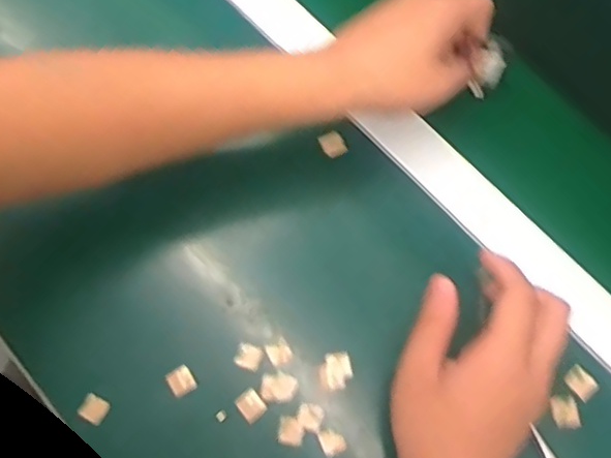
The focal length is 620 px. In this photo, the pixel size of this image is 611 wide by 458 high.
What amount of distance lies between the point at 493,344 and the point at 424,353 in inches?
1.54

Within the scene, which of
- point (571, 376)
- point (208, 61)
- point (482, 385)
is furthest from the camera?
point (571, 376)

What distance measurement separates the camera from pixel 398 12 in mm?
408

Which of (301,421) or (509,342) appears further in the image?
(301,421)

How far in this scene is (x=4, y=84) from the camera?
1.089 feet

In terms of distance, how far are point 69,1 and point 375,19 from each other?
59.5 cm

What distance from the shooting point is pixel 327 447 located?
409 millimetres

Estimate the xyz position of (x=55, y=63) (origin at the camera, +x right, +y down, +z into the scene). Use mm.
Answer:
(-139, -92, 343)

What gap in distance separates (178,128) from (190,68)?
0.037 meters

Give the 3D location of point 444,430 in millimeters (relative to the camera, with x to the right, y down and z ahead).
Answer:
(77, 112, 345)

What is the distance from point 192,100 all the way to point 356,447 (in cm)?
24.7

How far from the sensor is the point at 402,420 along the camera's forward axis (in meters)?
0.358

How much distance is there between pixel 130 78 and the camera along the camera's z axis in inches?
14.09

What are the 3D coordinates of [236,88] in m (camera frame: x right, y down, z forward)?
(-0.043, -0.088, 0.387)

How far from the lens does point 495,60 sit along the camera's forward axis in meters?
0.459

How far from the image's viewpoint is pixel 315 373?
1.398 feet

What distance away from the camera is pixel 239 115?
39.3 cm

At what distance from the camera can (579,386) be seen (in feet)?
1.373

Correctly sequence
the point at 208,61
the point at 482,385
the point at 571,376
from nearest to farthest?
the point at 482,385 → the point at 208,61 → the point at 571,376

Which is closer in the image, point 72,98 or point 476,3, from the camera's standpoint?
point 72,98

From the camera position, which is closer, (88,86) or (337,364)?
(88,86)

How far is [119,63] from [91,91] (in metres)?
0.023

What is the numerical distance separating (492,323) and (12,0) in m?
0.765
